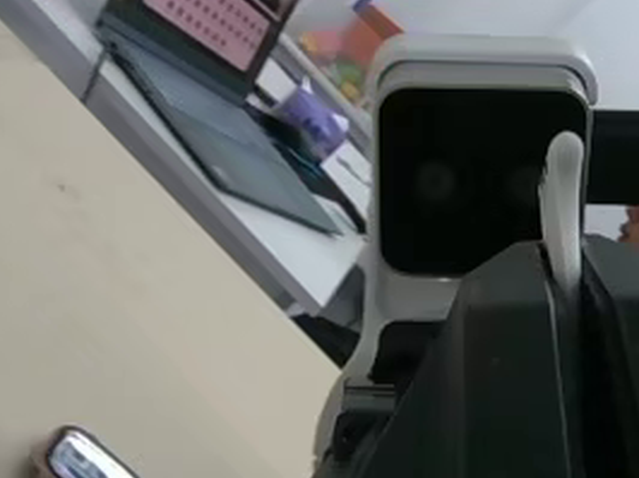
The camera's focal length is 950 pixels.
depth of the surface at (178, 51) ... 46.7 in
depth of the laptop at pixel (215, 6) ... 47.1 in
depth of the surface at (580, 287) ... 3.3 in
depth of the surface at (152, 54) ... 45.4 in
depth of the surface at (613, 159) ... 7.2 in
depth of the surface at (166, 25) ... 45.5 in
